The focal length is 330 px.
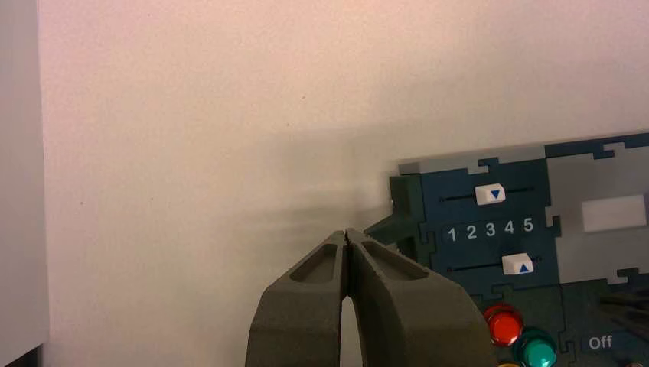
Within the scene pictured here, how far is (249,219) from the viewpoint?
34.1 centimetres

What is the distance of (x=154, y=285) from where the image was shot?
342mm

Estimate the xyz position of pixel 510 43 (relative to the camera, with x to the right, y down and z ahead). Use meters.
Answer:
(0.193, -0.145, 0.339)

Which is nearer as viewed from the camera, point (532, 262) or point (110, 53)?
point (532, 262)

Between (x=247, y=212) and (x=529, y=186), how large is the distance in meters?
0.254

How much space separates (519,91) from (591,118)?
0.080m

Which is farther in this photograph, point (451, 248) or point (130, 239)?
point (130, 239)

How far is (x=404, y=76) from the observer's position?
33.9 cm

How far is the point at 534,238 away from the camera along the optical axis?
0.841 feet

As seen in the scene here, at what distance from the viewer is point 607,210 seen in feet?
0.843

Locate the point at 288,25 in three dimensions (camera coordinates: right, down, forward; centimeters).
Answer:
(-3.5, -16.3, 33.9)

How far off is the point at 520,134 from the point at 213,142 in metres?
0.315

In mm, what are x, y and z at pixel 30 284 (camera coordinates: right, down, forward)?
(-289, 99, 323)

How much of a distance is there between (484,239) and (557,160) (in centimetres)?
8.4

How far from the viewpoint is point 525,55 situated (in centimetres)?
33.9

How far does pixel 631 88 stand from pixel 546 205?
0.663 feet

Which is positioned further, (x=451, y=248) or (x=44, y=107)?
(x=44, y=107)

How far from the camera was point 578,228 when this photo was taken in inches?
10.11

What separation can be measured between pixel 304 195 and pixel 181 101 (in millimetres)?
160

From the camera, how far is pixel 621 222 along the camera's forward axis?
257 millimetres

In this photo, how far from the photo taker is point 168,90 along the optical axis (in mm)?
340
